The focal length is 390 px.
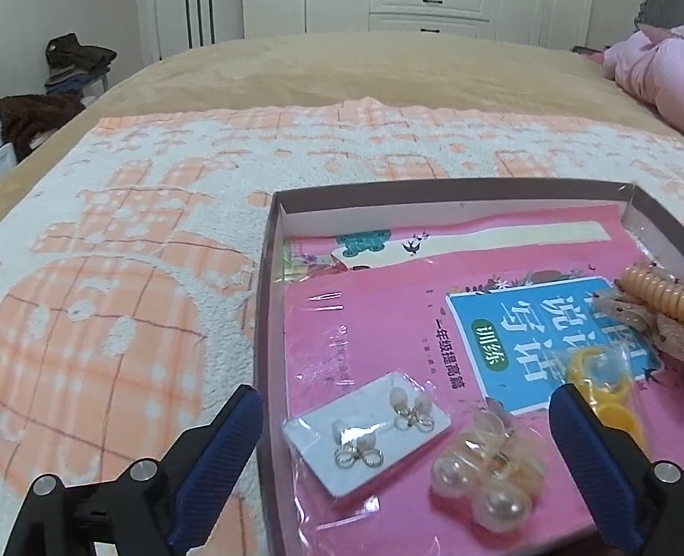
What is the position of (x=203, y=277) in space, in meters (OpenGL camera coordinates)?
(-0.090, 0.001, -0.245)

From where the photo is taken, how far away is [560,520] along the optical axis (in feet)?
0.399

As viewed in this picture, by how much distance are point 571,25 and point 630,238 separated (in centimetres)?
275.0

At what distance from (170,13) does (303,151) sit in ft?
10.008

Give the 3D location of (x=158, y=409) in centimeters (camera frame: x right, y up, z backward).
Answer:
(-9.4, -6.4, -17.4)

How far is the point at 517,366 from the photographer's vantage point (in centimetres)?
18.2

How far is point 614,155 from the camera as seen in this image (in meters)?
0.393

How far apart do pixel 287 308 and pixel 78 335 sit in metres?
0.140

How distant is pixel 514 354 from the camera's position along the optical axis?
0.613 ft

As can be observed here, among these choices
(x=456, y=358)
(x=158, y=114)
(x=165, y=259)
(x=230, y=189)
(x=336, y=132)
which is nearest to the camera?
(x=456, y=358)

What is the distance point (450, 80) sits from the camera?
0.648 meters

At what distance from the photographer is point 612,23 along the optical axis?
5.630ft

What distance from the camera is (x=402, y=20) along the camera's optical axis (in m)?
2.076

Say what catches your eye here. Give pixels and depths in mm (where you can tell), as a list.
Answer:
- white earring card [366, 440]: 150 mm
- shallow brown box lid [270, 290]: 200 mm
- clear bag [608, 392]
- orange-and-white towel [117, 277]: 246 mm
- speckled bow [672, 309]: 164 mm

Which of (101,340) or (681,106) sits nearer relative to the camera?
(101,340)

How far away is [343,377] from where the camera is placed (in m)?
0.188

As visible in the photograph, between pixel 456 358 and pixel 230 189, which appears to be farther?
pixel 230 189

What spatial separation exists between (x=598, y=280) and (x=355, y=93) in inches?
18.15
